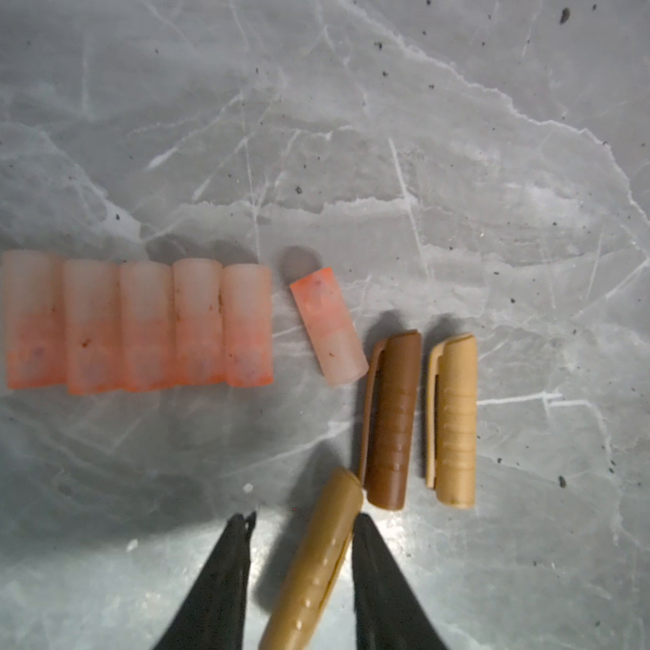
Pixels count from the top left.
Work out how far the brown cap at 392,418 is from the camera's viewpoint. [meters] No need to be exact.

Maybe 0.13 m.

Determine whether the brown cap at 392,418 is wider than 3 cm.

no

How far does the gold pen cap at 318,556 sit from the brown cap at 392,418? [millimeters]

About 49 mm.

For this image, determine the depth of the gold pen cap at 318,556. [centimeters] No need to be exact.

Looks like 12 cm.

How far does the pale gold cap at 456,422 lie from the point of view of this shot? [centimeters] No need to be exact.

Roughly 13 cm from the viewpoint.

